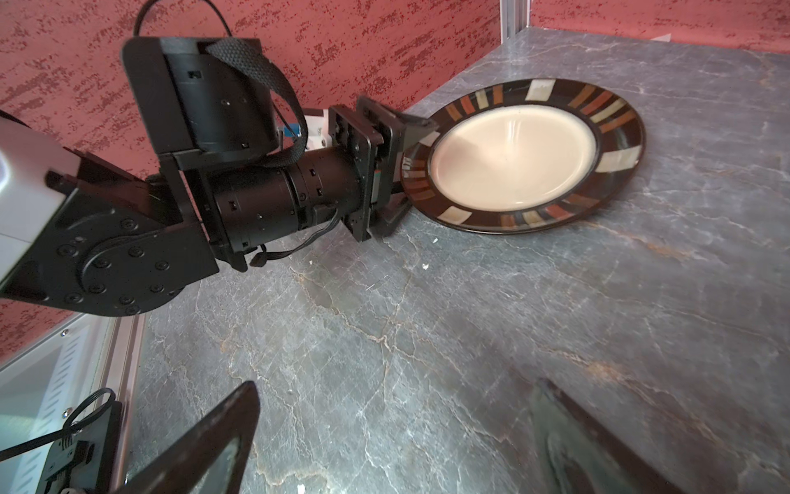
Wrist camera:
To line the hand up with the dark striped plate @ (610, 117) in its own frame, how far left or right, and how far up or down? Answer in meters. 0.212 meters to the right / 0.066 meters up
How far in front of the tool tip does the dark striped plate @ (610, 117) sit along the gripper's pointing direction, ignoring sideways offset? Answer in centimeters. Approximately 22.0 centimeters
